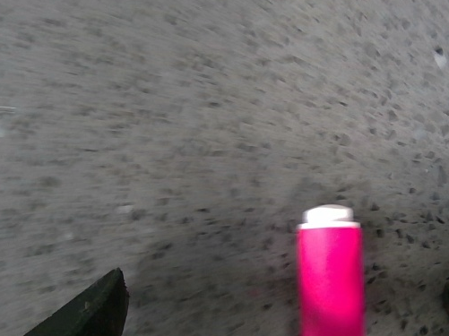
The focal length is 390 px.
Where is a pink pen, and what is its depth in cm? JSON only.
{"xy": [331, 271], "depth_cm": 9.5}
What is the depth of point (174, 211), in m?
0.112
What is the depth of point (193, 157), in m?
0.114
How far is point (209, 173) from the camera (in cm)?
11.3
